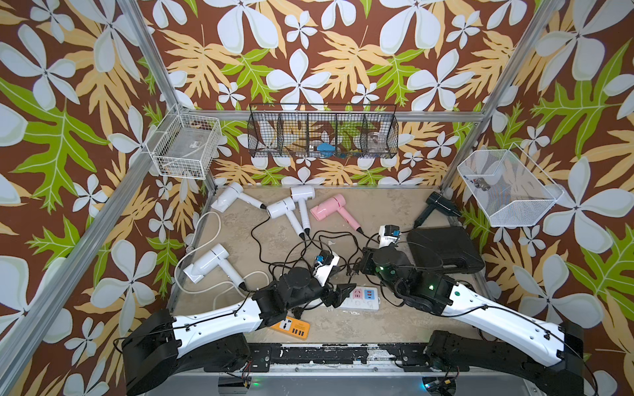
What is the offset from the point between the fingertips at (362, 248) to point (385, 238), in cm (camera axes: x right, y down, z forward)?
4.3, -4.3, -9.2
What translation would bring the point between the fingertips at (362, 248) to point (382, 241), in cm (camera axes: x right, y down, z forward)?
3.5, -3.5, -9.9
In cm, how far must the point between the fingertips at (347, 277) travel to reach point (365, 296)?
18.3
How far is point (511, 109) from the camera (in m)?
0.833
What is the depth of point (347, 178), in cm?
123.9
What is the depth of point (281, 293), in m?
0.579
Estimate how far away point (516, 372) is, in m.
0.493
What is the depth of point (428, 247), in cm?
96.3
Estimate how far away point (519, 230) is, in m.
0.795
